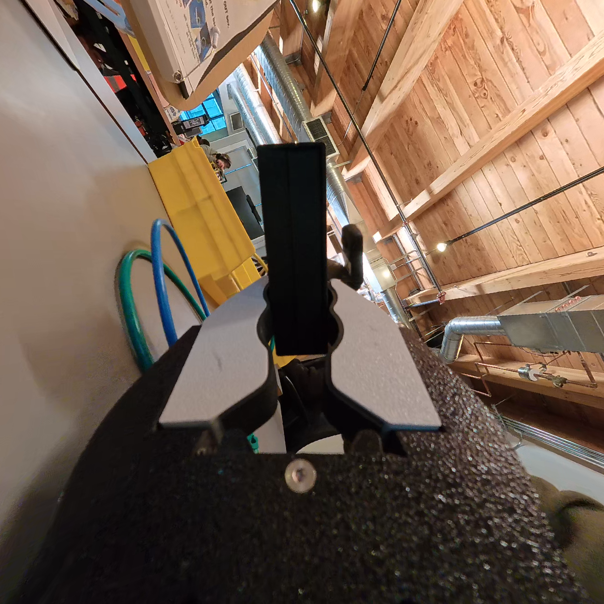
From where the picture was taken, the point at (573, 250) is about 89in away.
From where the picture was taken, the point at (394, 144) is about 141in away.
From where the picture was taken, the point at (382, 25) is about 115in away.
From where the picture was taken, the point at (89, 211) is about 7in away.
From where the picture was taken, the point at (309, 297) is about 4in away.
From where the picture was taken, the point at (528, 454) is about 113in away.
